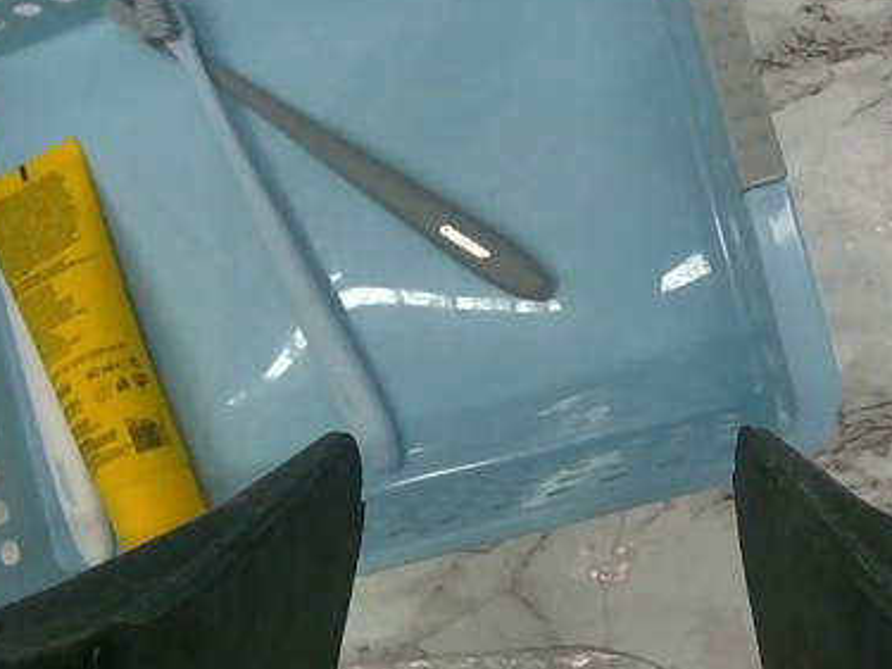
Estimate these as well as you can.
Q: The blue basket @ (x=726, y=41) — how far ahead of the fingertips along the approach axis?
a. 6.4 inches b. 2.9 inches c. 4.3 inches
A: c. 4.3 inches
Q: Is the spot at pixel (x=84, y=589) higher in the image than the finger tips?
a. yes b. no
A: b. no
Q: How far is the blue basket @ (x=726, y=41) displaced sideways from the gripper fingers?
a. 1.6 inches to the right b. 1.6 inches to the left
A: a. 1.6 inches to the right
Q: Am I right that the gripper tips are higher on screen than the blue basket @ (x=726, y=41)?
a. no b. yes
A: a. no
